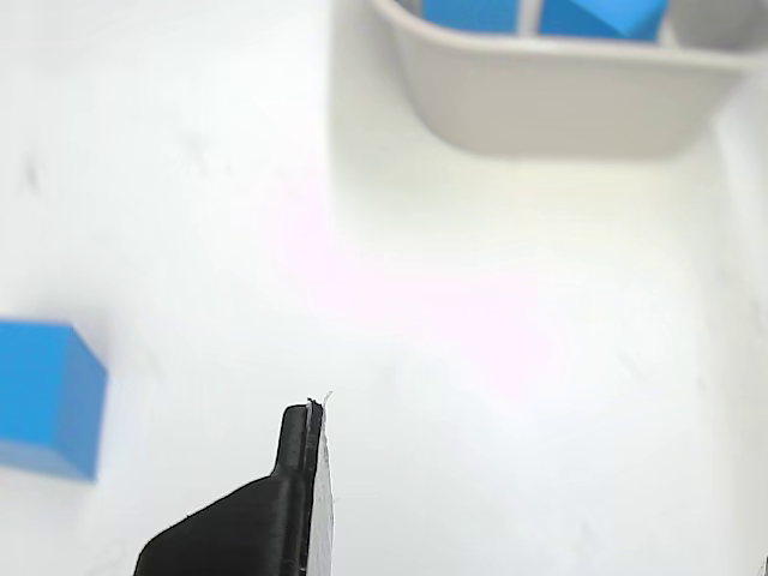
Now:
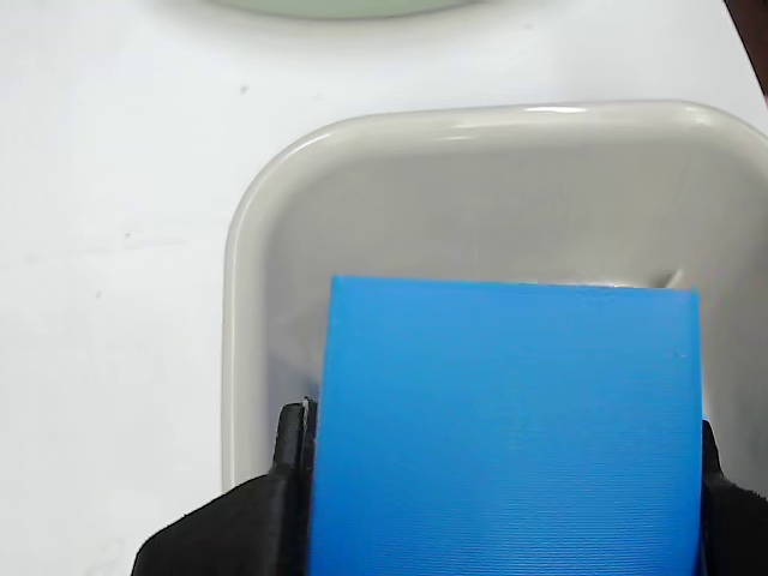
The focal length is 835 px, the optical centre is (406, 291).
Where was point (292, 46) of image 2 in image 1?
out of view
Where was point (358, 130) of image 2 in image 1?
out of view
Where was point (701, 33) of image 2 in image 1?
out of view
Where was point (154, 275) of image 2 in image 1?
out of view
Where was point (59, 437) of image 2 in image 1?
[180, 28]
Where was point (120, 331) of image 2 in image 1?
out of view
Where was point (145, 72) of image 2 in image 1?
out of view
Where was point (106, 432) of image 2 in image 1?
[222, 23]
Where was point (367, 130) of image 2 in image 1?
out of view
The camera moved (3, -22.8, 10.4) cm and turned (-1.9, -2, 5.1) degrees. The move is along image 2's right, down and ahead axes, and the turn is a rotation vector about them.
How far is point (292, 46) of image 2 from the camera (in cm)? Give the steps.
Match in image 1: out of view, so can't triangulate
Depth by eye ≈ 42.6 cm
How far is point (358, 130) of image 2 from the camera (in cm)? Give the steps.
Match in image 1: out of view, so can't triangulate
Depth by eye ≈ 25.0 cm
